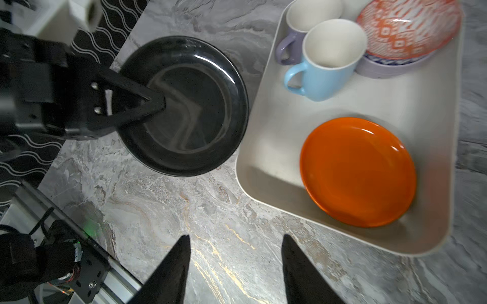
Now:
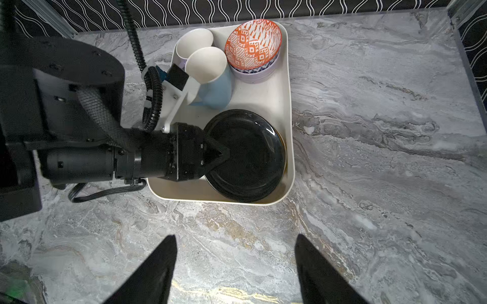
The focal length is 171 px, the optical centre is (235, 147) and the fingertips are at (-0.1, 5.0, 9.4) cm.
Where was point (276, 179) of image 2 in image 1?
[390, 215]
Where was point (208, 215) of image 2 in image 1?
[286, 225]
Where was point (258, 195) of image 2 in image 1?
[359, 225]
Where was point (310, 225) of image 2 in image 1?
[427, 284]
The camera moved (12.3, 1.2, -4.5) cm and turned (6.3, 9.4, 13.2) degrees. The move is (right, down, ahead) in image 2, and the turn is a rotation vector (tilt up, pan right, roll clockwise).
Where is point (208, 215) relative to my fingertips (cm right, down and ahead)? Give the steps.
Match in image 1: (286, 225)
Lens distortion: small
Without the rotation = (286, 225) rotated by (-6.3, -9.4, -13.2) degrees = (277, 234)
Parallax in x = 277 - 208 = 69 px
Pixels from centre = 277 - 235 = 42 px
Depth = (focal length * move right - pixels from centre * move ahead) / parallax = (171 * 12.3 - 42 * (-4.5)) / 69 = (2103.3 - (-189)) / 69 = 2292.3 / 69 = 33.2 cm
Right of the camera: about -5.2 cm
Down from the camera: about 12.5 cm
From the fingertips = (right, down, depth) - fingertips = (-5.2, 12.5, 33.2) - (-0.1, 5.0, 9.4) = (-5.1, 7.5, 23.8) cm
Between the fingers? no
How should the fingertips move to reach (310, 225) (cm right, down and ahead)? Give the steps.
Match in image 1: (427, 284)
Lens distortion: small
Without the rotation = (427, 284) rotated by (-6.3, -9.4, -13.2) degrees = (408, 249)
Parallax in x = 408 - 310 = 98 px
Pixels from centre = 408 - 235 = 173 px
Depth = (focal length * move right - pixels from centre * move ahead) / parallax = (171 * 12.3 - 173 * (-4.5)) / 98 = (2103.3 - (-778.5)) / 98 = 2881.8 / 98 = 29.4 cm
Right of the camera: about 13.0 cm
Down from the camera: about 12.6 cm
From the fingertips = (right, down, depth) - fingertips = (13.0, 12.6, 29.4) - (-0.1, 5.0, 9.4) = (13.1, 7.6, 20.0) cm
Between the fingers? no
